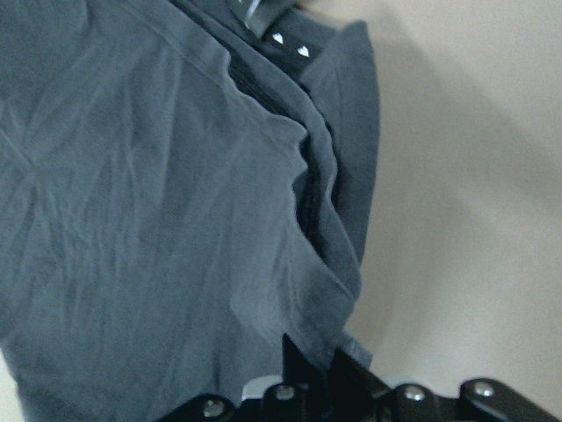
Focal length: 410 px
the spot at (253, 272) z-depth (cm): 21.8
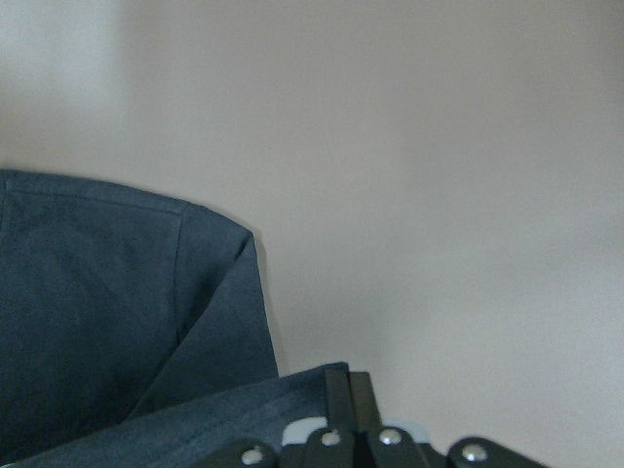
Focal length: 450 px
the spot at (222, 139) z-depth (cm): 35.3
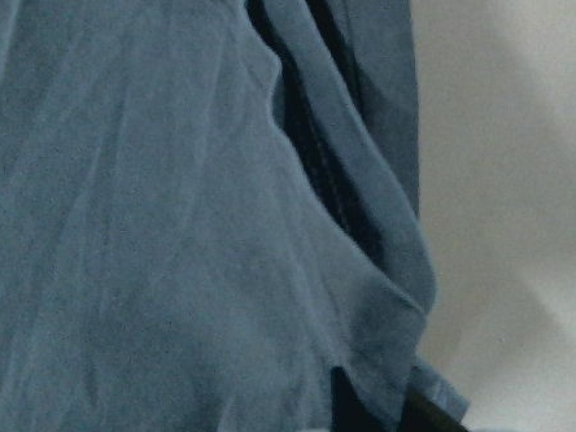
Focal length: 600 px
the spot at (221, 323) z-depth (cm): 21.0
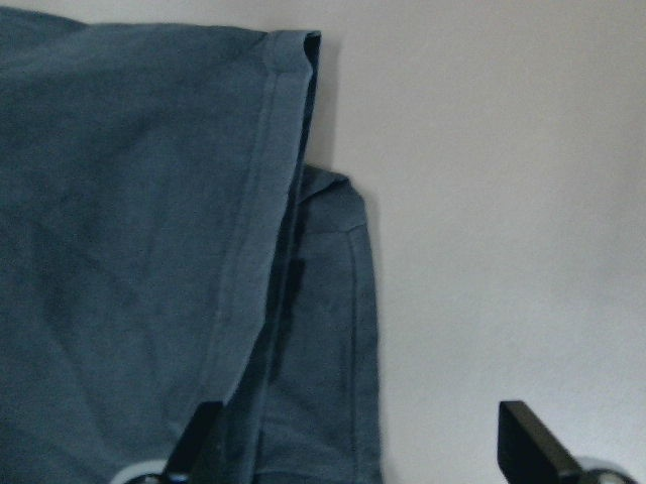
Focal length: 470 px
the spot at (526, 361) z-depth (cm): 22.2
